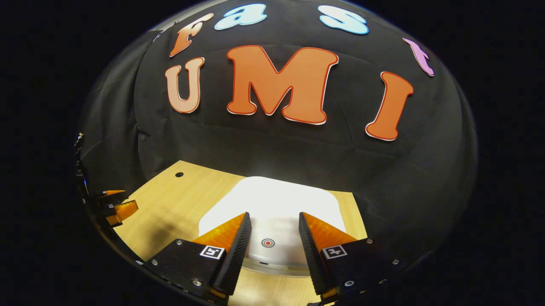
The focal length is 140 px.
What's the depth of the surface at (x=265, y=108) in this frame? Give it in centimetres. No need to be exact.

Approx. 40 centimetres.

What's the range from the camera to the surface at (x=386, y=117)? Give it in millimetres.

Approx. 314 millimetres.

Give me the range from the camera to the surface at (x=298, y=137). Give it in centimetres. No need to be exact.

Approx. 43 centimetres.

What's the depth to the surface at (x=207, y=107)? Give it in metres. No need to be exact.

Approx. 0.45 metres.

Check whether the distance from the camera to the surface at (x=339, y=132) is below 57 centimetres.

Yep.

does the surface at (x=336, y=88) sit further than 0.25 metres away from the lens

Yep.

